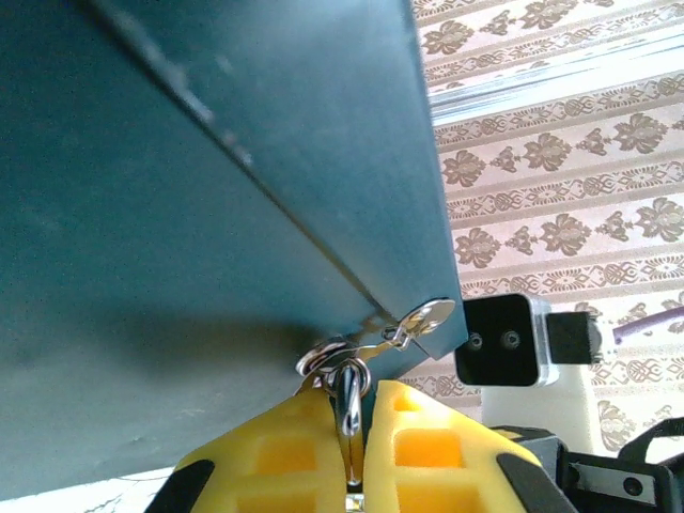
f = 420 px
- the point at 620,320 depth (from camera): 601 millimeters
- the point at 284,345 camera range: 73 millimeters
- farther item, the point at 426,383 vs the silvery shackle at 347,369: The point at 426,383
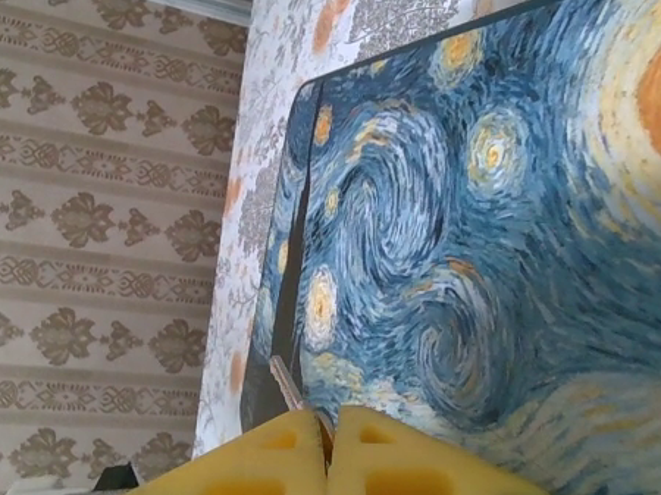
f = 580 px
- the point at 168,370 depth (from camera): 726 millimeters
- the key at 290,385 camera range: 165 millimeters
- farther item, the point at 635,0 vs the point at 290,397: The point at 290,397
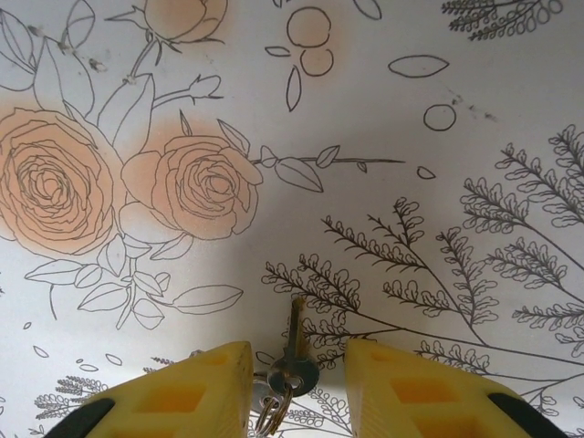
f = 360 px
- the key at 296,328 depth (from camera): 93 millimeters
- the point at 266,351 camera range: 97 millimeters
